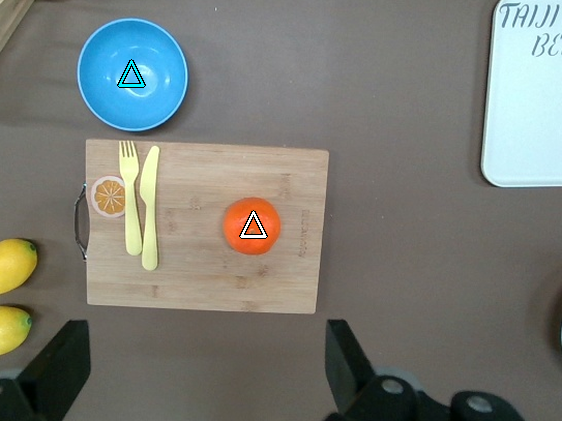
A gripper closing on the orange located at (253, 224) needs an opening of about 7.3 centimeters.
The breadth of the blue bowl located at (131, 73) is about 13.5 centimeters.
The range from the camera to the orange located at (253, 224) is 49.6 centimeters.
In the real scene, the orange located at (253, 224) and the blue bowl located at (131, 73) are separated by 25.1 centimeters, point to point.
